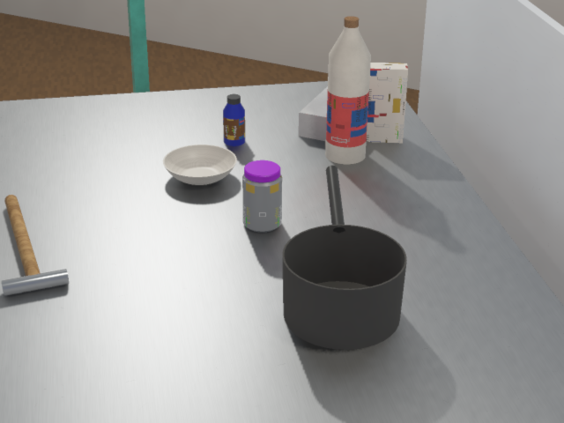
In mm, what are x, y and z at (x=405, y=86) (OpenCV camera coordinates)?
(271, -273, 2162)

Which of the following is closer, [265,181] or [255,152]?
[265,181]

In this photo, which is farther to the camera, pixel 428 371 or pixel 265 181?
pixel 265 181

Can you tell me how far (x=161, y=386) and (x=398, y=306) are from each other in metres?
0.397

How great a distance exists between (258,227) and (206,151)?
1.059 ft

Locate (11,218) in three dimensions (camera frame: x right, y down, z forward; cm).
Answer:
(-51.2, 1.3, 186.9)

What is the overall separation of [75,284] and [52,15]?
403.2cm

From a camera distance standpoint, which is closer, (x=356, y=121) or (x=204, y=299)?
(x=204, y=299)

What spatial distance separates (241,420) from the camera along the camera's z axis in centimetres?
140.9

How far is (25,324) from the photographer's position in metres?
1.607

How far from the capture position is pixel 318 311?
1.531m

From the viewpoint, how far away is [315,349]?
155.7 centimetres

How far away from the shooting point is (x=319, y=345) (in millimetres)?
1563

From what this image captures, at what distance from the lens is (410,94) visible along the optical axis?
4.606 m

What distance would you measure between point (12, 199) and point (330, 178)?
24.84 inches

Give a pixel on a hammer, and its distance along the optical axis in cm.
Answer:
[27,258], 173.6 cm

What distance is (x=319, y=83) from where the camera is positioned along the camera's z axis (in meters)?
2.542

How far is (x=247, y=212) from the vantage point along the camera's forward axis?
1.862 metres

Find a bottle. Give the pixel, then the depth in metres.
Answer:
(347, 96), 2.056 metres
